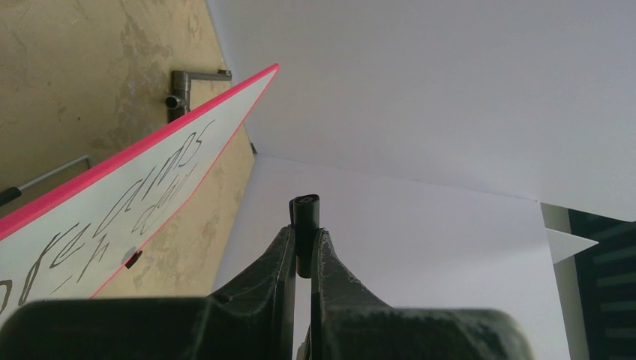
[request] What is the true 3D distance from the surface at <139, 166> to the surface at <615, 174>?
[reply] 1.035 m.
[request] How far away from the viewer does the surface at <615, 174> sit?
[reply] 0.797 m.
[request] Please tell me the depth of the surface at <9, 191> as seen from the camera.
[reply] 0.289 m.
